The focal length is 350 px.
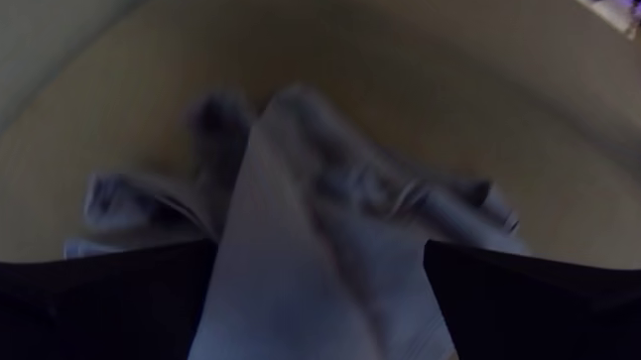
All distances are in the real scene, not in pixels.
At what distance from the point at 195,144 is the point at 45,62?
0.222 metres

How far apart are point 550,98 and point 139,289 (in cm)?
35.3

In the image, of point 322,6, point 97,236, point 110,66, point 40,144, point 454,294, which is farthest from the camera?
point 322,6

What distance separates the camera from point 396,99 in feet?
0.855

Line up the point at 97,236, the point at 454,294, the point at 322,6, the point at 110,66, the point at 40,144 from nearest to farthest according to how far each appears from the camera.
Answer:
the point at 454,294, the point at 97,236, the point at 40,144, the point at 110,66, the point at 322,6

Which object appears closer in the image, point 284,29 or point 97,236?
point 97,236

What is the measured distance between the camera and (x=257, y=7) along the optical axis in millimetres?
306

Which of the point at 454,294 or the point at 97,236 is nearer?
the point at 454,294

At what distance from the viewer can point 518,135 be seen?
0.252 m

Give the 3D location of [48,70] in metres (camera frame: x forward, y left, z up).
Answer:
(0.265, 0.291, 0.111)

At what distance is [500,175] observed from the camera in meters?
0.235

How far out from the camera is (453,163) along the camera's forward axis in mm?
238

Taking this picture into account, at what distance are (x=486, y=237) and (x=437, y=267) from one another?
0.309ft

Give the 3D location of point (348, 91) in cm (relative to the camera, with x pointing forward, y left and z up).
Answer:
(26.2, -2.2, 6.9)

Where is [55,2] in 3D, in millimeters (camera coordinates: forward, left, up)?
(229, 266, 171)

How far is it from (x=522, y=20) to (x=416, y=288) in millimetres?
362

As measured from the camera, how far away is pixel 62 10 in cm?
24.2

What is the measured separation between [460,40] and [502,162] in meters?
0.139

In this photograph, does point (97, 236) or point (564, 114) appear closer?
point (97, 236)

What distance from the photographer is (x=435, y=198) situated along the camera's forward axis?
176 millimetres

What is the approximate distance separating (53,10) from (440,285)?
0.387 metres

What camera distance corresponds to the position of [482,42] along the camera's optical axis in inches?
11.89

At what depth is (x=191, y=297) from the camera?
3.36 inches
